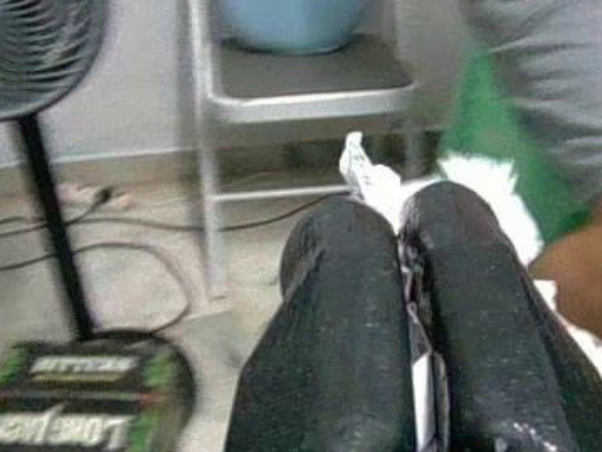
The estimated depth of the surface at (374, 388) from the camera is 6.0cm.
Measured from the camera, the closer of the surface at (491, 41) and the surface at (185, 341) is the surface at (491, 41).
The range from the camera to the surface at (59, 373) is 94.1cm.
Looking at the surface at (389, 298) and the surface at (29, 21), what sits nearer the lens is the surface at (389, 298).
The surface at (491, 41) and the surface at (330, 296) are 74.4cm apart.
